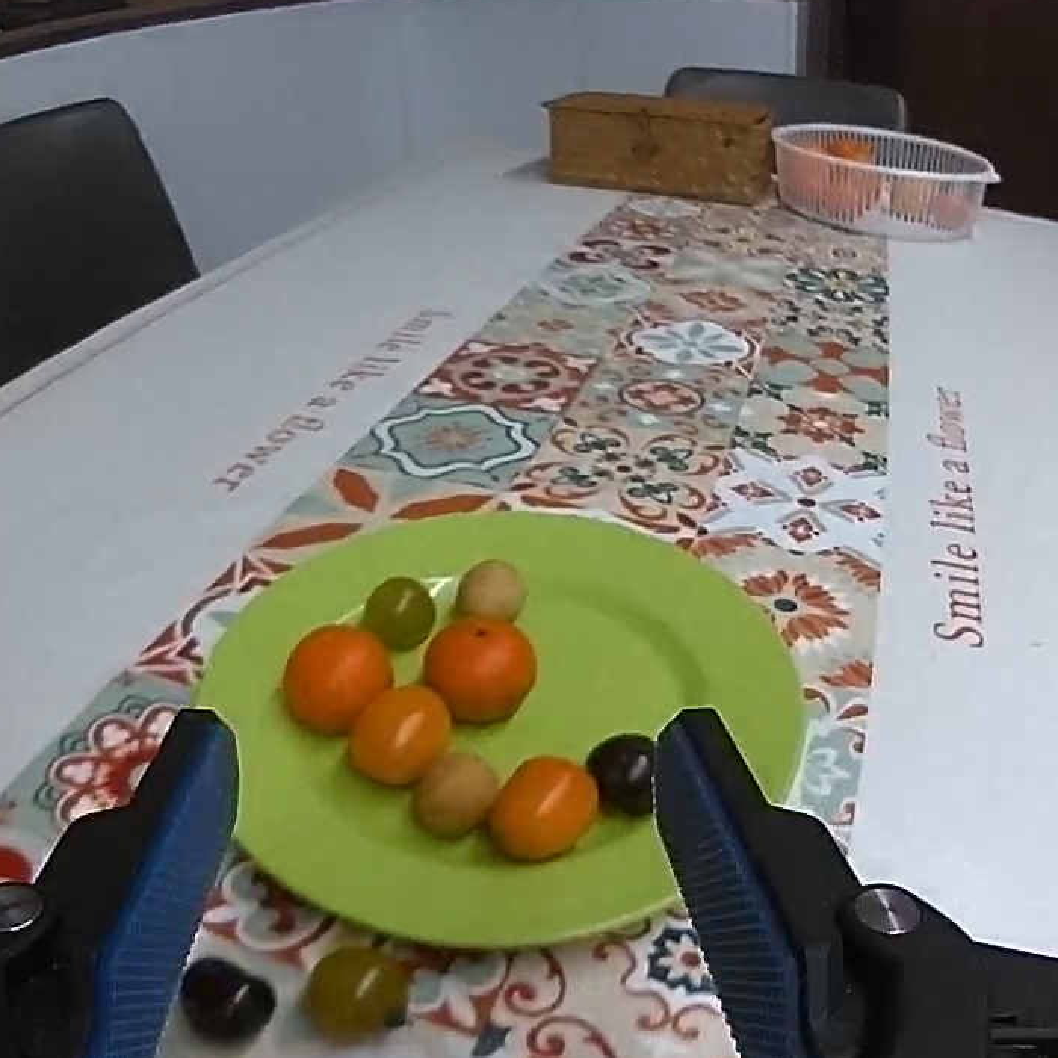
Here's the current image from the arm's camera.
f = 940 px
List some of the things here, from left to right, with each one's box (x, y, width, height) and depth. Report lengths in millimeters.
- dark purple fruit: [178, 957, 99, 87]; 220 mm
- green plate: [196, 511, 608, 438]; 369 mm
- orange fruit: [281, 624, 112, 112]; 317 mm
- green fruit: [304, 946, 109, 94]; 222 mm
- orange fruit: [348, 683, 104, 104]; 298 mm
- green fruit: [360, 577, 77, 74]; 361 mm
- beige round fruit: [411, 750, 89, 90]; 280 mm
- orange fruit: [422, 617, 115, 107]; 320 mm
- beige round fruit: [453, 559, 73, 64]; 366 mm
- orange fruit: [485, 756, 115, 106]; 269 mm
- brown tissue box: [546, 91, 226, 113]; 961 mm
- dark purple fruit: [585, 733, 71, 83]; 282 mm
- black chair: [665, 67, 243, 64]; 1165 mm
- white plastic basket: [772, 124, 227, 116]; 829 mm

